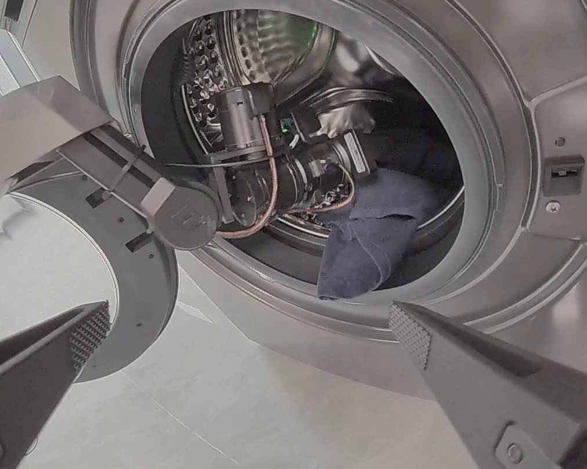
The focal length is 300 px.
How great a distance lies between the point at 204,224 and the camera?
0.783 feet

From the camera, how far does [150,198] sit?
210 millimetres

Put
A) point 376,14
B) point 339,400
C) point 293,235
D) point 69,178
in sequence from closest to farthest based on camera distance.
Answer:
point 376,14 < point 69,178 < point 293,235 < point 339,400

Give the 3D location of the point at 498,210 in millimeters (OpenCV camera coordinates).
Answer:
(121, -8, 166)

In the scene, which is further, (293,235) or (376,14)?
(293,235)

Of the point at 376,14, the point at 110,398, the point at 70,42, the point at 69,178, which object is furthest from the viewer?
the point at 110,398

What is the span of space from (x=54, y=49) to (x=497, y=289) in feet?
1.541

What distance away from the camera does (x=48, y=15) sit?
0.174m

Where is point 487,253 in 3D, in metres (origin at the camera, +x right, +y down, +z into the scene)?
(0.133, 0.019, 0.197)

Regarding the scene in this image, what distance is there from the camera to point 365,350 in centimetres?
40.9

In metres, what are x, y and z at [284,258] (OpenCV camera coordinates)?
(-0.011, 0.030, 0.378)

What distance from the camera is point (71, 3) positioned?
15.5 cm

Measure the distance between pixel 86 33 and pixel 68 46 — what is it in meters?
0.040

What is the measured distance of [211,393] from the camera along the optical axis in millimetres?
647

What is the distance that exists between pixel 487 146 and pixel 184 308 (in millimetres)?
875

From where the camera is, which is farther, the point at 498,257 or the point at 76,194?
the point at 76,194

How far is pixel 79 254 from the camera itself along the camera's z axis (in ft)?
1.054

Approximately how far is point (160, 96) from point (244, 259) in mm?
216

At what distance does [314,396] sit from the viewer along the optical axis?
1.885ft

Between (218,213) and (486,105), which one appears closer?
(486,105)

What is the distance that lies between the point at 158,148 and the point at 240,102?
121mm

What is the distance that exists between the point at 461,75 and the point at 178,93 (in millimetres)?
267

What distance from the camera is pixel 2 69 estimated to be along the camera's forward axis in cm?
166.5
